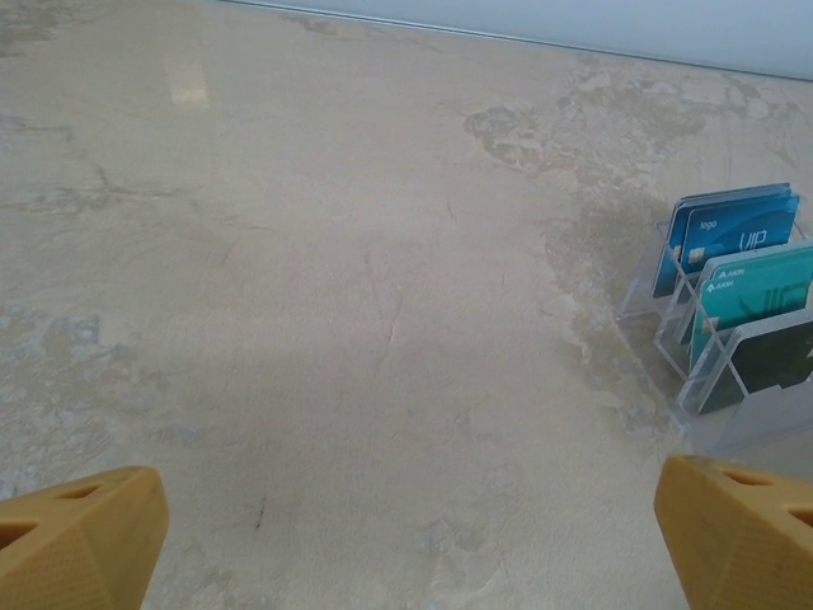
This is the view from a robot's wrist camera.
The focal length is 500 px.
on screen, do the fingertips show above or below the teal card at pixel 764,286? below
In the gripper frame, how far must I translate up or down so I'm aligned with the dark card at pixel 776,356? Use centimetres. down 7.0
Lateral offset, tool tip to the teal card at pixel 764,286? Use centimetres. right 19.9
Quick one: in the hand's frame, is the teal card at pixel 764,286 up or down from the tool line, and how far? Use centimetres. down 4.0
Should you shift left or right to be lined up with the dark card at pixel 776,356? right
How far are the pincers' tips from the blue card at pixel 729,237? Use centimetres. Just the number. 27.2
